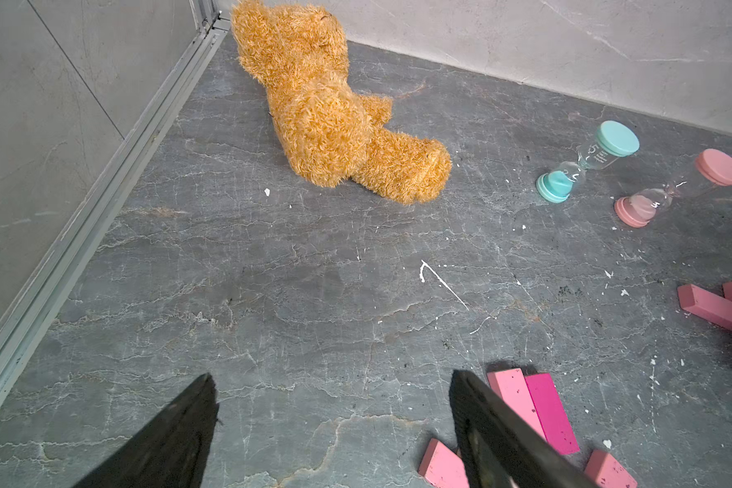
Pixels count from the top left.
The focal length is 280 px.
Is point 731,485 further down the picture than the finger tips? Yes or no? Yes
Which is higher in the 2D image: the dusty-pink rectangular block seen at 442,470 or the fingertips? The fingertips
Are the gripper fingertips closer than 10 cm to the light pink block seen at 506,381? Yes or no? No
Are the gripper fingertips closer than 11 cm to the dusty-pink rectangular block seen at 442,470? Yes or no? No
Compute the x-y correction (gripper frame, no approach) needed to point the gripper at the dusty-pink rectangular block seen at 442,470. 8.8 cm right and 17.5 cm down
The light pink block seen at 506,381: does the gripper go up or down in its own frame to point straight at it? Down
